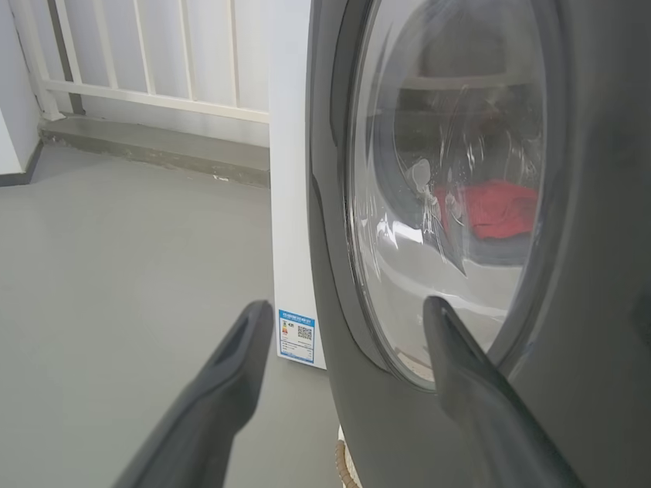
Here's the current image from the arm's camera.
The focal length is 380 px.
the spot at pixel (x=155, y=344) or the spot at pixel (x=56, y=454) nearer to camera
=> The spot at pixel (x=56, y=454)
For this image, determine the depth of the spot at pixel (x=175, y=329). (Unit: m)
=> 0.707 metres
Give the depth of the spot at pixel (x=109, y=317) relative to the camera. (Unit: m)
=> 0.717 metres
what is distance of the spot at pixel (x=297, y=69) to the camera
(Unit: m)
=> 0.427 metres
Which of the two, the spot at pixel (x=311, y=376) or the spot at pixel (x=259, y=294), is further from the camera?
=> The spot at pixel (x=259, y=294)
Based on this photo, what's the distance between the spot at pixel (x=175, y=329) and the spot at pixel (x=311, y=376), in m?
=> 0.267 metres
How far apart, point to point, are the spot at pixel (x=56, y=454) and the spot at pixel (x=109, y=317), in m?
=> 0.262 metres
